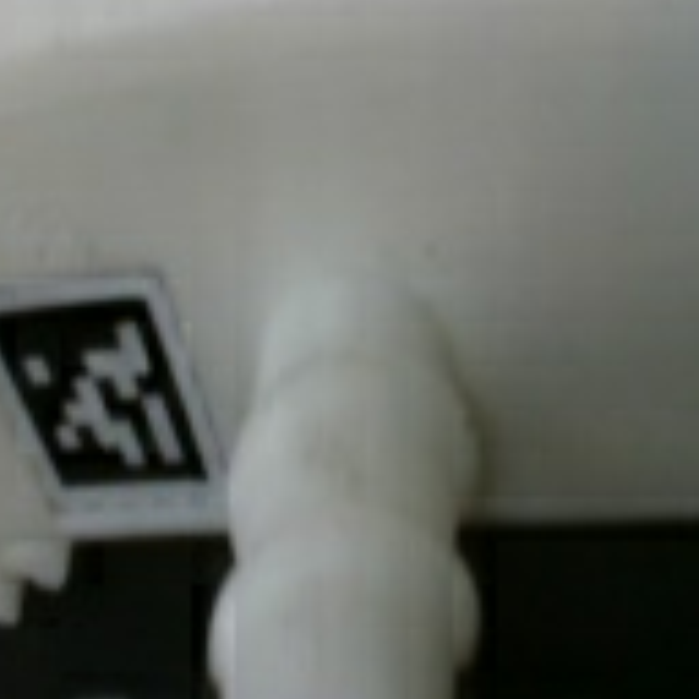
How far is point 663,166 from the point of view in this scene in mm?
86

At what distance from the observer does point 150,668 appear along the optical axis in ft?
0.387

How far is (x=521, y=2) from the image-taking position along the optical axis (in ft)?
0.256

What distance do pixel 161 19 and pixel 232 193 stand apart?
0.013 metres

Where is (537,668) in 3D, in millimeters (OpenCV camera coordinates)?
(23, 22, 110)

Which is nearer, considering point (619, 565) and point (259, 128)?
point (259, 128)

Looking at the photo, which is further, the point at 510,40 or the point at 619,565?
the point at 619,565

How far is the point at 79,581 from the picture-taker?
126 millimetres

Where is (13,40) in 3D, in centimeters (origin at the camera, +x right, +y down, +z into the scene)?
(-3.4, -1.8, 8.5)

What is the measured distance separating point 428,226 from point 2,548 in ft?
0.229

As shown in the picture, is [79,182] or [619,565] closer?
[79,182]

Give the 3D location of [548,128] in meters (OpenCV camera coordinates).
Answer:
(0.019, -0.012, 0.084)

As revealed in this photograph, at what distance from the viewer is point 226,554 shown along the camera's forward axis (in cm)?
12.3

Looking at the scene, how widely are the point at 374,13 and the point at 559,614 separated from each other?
5.4 cm

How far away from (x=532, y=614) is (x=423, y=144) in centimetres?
4.3

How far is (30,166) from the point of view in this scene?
0.291ft

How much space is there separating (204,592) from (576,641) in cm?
5.0

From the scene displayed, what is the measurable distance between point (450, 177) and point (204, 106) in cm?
2.5

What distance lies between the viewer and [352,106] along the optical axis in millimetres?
84

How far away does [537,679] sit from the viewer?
0.110 m

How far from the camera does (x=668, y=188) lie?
0.087 metres
